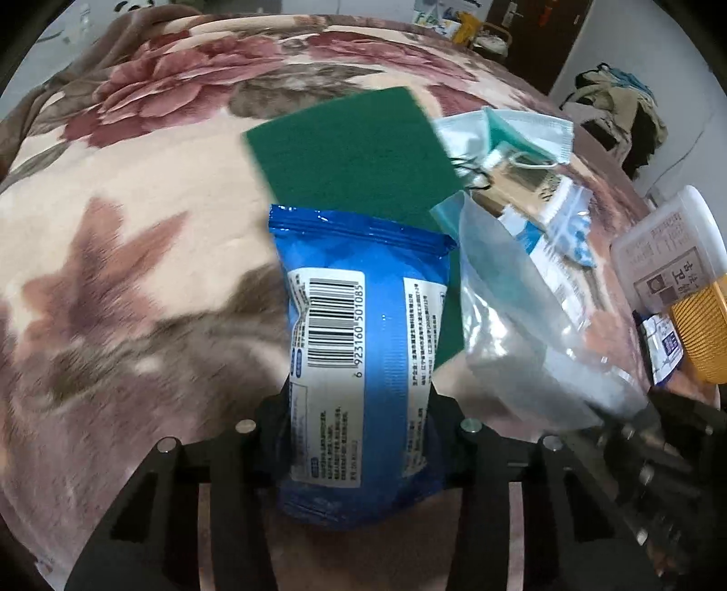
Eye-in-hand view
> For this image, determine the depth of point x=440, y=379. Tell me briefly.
Somewhere near 13.5 centimeters.
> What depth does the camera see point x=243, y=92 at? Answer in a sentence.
I'd estimate 28.3 centimeters.
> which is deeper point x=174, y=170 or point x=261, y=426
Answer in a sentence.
Point x=174, y=170 is further.
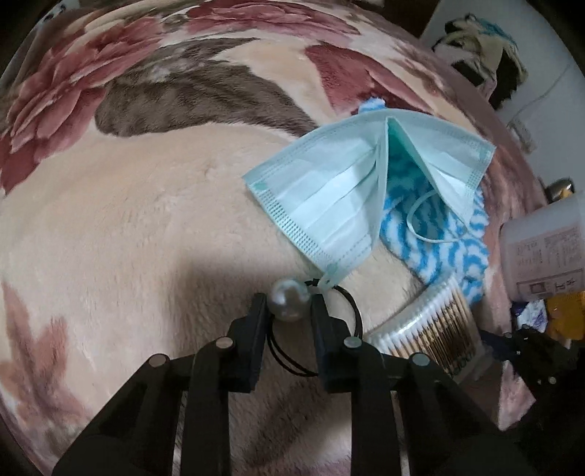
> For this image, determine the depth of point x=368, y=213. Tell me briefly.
Somewhere near 11.5 centimeters.
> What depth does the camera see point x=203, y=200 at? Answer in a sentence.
I'd estimate 12.4 centimeters.
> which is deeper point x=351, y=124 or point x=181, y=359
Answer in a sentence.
Point x=351, y=124 is further.
